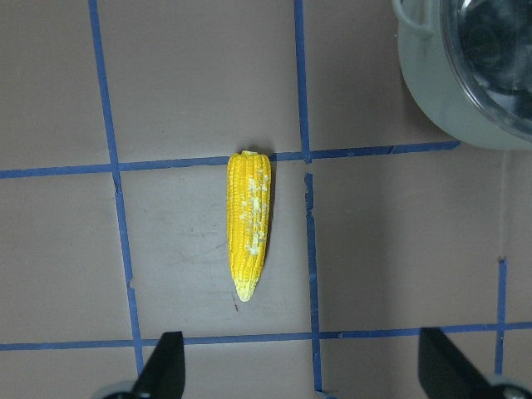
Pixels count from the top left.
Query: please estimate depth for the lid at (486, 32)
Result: Around 39.9 centimeters.
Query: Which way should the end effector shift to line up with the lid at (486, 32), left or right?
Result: It's right for the lid at (486, 32).
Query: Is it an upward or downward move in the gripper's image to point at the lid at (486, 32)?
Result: Up from the camera's view.
